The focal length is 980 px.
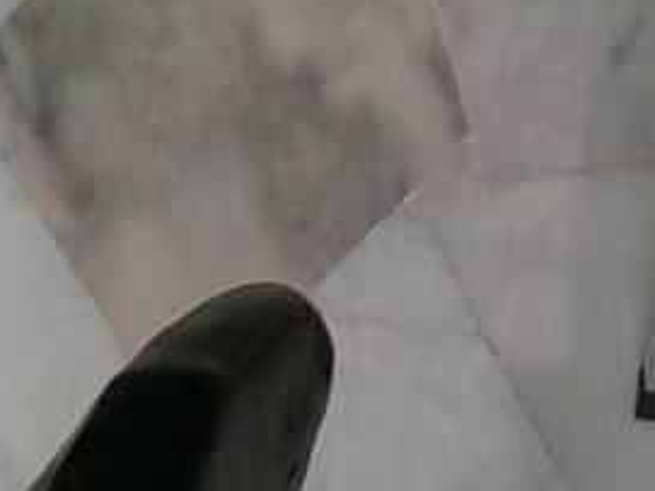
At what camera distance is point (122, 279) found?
71.9 centimetres

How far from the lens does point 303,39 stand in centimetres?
70.9

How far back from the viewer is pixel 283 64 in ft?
2.33

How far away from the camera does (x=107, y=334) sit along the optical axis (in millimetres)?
717

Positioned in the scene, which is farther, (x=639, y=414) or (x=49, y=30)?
(x=49, y=30)

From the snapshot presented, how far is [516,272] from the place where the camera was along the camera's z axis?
657mm

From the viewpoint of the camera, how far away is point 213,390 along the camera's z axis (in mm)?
73

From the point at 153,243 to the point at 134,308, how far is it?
1.89 inches

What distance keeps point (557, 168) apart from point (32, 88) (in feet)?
1.27

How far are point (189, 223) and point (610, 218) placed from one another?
0.961ft

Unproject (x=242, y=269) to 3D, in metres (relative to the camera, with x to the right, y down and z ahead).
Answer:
(-0.058, 0.018, 0.699)

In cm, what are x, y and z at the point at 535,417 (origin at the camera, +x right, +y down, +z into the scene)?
(13.8, 11.5, 64.3)

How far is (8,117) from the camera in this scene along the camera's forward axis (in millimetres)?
757

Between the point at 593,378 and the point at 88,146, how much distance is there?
0.39 m

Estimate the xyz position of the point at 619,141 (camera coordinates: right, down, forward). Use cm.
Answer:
(19.7, -7.0, 65.1)

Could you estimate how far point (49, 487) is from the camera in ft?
0.22

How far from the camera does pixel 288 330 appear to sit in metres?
0.09

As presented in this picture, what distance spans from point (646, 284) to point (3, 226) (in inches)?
18.07

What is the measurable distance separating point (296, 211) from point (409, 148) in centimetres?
9.0
